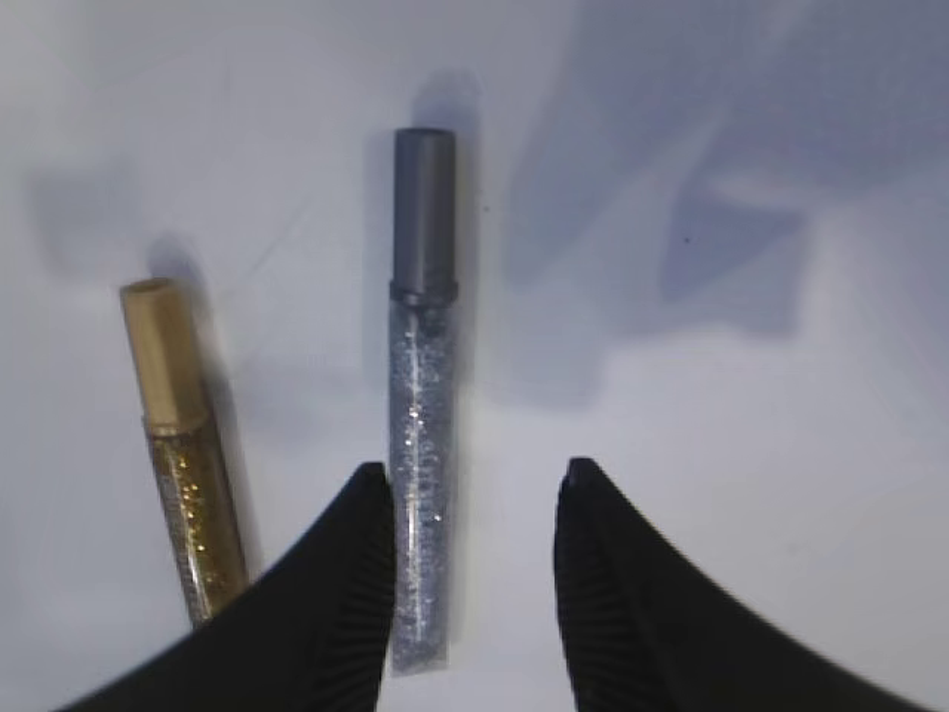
end effector to the gold tube at 183,462 axial (mm): 40
L/R of the silver tube at 418,430 w.r.t. gripper: left
the gold tube at 183,462 lateral side relative to the gripper: left
gripper approach offset of the silver tube at 418,430 (mm): 35
